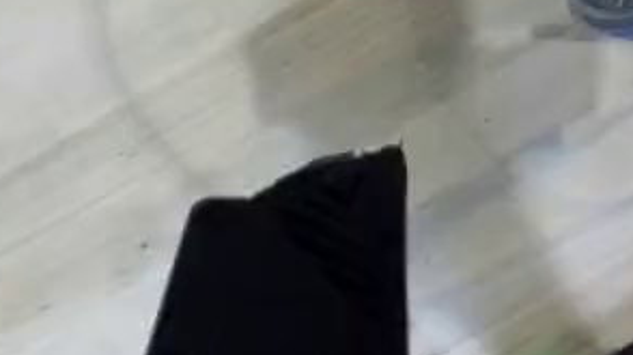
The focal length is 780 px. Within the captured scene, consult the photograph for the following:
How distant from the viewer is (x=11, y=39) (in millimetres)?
439

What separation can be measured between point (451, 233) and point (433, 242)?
0.038 feet

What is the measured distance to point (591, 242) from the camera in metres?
0.469

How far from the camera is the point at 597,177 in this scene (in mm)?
458

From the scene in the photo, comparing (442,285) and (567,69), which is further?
(442,285)

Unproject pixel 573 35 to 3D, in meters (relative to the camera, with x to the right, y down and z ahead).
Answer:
(0.149, -0.082, 0.436)

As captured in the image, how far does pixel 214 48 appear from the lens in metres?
0.439

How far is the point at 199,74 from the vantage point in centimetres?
44.3

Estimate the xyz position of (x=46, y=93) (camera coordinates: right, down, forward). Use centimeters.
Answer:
(-14.6, -4.7, 44.6)

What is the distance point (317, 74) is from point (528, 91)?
0.404 feet

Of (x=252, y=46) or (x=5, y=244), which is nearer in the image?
(x=252, y=46)

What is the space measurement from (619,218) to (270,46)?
23.4 cm

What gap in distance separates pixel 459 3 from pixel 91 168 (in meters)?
0.226

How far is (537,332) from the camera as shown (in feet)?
1.589

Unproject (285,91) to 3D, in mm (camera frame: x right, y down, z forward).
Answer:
(-17, -49, 445)

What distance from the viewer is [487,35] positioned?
43.6cm

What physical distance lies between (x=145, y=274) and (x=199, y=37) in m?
0.141

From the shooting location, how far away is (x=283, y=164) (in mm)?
456

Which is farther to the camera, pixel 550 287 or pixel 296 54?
pixel 550 287

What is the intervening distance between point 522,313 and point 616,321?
0.202 ft

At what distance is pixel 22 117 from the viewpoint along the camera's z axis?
1.476 feet
